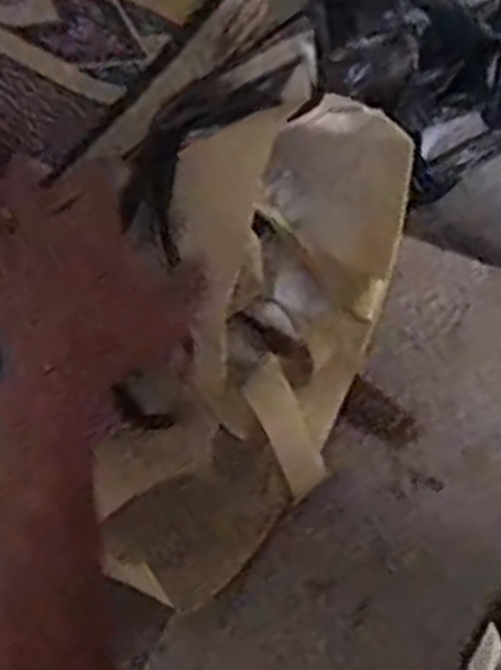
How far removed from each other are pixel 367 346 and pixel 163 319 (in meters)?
0.150

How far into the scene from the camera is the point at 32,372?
56.7 cm

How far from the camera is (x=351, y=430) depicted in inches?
24.83

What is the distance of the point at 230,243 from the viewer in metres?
0.600

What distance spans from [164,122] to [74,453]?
217 millimetres

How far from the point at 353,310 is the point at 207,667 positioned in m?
0.265

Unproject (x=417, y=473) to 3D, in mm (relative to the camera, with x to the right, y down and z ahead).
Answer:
(109, 93, 625)

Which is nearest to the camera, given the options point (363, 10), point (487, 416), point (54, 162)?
point (54, 162)

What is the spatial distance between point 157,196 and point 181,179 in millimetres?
20

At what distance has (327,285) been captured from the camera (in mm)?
695

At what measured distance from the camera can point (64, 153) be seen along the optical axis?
0.562 meters

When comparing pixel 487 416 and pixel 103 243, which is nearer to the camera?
pixel 103 243

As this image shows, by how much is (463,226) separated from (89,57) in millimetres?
400

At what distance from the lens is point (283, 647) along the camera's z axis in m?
0.599

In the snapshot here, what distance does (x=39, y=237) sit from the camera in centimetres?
56.4

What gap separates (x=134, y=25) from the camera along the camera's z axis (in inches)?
22.63

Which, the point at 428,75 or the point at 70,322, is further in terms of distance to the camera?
the point at 428,75

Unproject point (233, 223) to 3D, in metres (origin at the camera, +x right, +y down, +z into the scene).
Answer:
(-0.012, -0.071, 0.599)

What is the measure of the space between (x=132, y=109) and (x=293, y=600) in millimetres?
332

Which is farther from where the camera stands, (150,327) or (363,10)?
(363,10)

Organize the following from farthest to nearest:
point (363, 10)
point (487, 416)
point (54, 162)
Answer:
point (363, 10) > point (487, 416) > point (54, 162)

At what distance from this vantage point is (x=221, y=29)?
1.909 ft

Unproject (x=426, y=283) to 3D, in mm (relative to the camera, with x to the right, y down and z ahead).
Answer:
(123, -35, 680)
